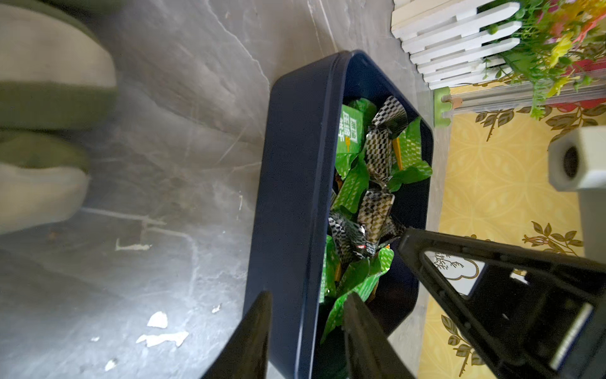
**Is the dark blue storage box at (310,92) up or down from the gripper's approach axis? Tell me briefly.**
Move the gripper up.

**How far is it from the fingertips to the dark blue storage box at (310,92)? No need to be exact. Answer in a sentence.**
The dark blue storage box at (310,92) lies roughly 0.10 m from the fingertips.

